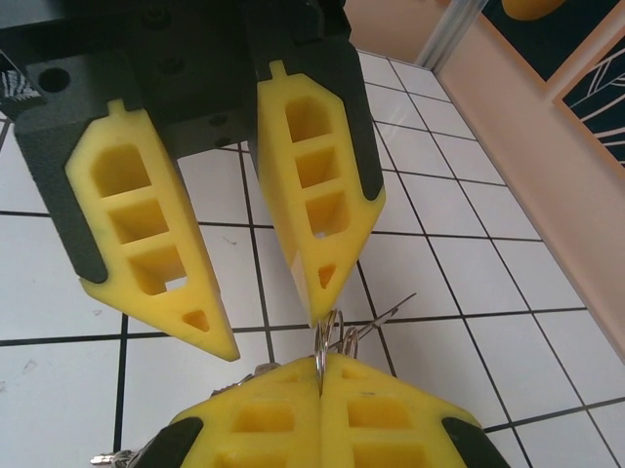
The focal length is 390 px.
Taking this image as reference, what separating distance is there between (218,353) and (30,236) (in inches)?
10.05

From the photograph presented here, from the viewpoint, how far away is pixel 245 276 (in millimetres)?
317

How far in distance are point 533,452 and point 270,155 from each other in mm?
350

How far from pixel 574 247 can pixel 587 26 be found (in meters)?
0.300

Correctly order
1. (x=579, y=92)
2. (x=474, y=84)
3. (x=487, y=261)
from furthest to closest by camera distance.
(x=474, y=84) → (x=579, y=92) → (x=487, y=261)

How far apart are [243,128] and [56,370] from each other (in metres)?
0.198

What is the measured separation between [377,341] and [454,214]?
0.227 meters

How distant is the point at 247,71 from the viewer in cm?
11.5

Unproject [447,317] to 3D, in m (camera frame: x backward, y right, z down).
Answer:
(-0.370, 0.130, 0.076)

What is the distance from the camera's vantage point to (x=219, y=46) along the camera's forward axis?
103 millimetres

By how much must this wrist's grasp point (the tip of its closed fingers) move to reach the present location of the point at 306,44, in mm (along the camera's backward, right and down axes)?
(-1, -4, -82)

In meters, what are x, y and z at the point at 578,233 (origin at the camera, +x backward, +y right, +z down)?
(-0.514, 0.358, -0.006)

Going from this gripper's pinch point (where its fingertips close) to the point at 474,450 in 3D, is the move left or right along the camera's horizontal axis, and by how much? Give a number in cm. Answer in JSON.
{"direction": "right", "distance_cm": 2.1}

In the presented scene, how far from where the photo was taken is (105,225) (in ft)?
0.279

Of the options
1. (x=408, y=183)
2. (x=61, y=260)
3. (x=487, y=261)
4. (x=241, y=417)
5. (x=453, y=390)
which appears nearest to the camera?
(x=241, y=417)

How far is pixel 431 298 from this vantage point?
377 mm

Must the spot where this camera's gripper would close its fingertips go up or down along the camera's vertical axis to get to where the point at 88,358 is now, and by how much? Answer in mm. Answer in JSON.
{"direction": "down", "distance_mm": 41}

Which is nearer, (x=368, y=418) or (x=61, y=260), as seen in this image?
(x=368, y=418)

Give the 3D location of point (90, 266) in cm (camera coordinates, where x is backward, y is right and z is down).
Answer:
(-8.5, -4.9, 0.6)

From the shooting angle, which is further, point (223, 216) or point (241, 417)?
point (223, 216)

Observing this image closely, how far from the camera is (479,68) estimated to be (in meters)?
0.679

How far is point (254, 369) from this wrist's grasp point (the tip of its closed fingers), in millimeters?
195

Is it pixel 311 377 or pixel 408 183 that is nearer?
pixel 311 377

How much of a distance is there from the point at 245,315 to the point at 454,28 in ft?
2.272

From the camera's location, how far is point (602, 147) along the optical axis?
49.4cm

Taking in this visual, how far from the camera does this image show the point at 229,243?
33.1 cm

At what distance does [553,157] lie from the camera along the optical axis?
55.1 centimetres
